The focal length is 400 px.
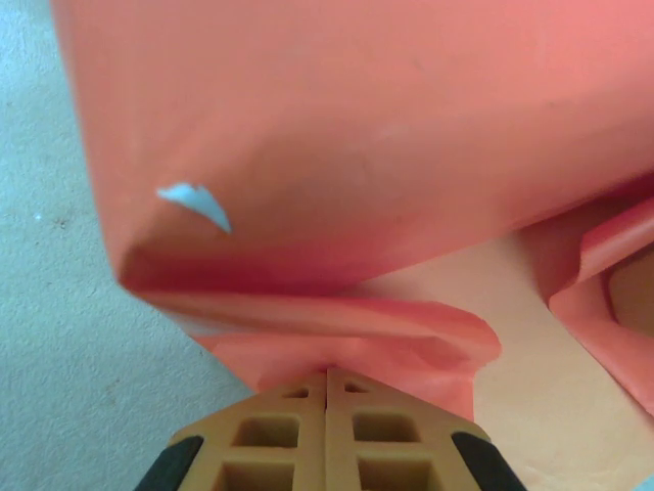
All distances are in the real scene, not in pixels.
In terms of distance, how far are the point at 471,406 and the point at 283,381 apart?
48 millimetres

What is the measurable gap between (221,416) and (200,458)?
0.48 inches

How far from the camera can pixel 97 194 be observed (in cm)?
10.9

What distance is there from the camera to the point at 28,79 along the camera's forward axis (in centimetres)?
11.9

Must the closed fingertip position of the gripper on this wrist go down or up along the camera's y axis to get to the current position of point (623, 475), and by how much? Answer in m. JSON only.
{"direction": "down", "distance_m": 0.025}

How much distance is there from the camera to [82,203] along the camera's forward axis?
0.356 feet

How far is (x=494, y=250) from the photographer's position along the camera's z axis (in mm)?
118

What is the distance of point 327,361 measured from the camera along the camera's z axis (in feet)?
0.311

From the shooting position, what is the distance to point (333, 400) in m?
0.074

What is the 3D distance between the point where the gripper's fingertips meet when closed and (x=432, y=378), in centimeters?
2.8

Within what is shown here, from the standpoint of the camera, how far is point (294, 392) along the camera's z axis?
8.1 centimetres

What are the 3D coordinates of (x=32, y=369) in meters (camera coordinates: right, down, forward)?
(-0.069, 0.030, 0.094)

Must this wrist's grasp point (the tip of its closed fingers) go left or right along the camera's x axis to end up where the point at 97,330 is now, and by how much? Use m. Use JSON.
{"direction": "left", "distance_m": 0.057}

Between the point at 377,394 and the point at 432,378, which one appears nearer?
the point at 377,394

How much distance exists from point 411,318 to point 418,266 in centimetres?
2.3

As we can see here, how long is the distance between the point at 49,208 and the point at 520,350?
134mm

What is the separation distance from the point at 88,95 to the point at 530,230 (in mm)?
137

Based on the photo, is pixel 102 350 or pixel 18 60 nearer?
pixel 102 350

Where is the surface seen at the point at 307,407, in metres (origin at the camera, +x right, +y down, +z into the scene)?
(-0.003, 0.030, 0.073)

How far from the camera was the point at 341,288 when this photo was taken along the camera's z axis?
112 millimetres

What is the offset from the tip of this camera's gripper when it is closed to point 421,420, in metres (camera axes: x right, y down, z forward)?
(0.016, -0.004, -0.026)

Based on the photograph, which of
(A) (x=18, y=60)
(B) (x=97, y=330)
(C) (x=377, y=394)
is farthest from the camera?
(A) (x=18, y=60)

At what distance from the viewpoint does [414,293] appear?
11.1cm

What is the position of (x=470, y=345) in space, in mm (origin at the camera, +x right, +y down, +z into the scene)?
(37, 26, 99)

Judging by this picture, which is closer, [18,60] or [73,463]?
[73,463]

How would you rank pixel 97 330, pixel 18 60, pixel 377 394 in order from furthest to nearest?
pixel 18 60 > pixel 97 330 > pixel 377 394
